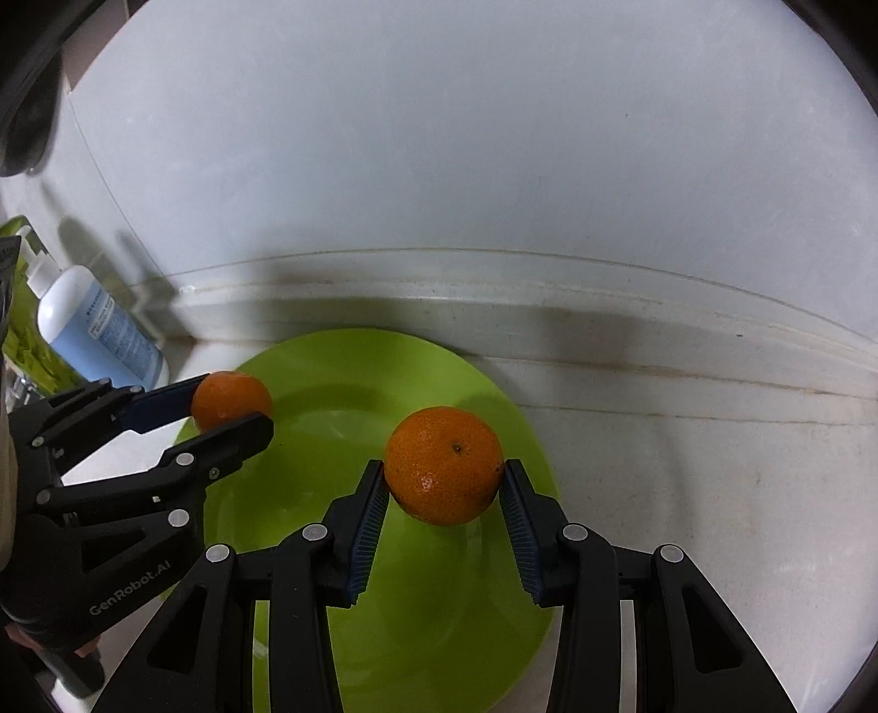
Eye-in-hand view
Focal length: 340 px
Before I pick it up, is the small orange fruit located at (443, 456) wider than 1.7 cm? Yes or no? Yes.
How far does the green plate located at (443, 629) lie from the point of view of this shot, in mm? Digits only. 112
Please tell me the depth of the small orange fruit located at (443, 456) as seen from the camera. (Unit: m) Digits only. 0.101
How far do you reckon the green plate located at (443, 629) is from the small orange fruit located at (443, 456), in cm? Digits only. 8.1
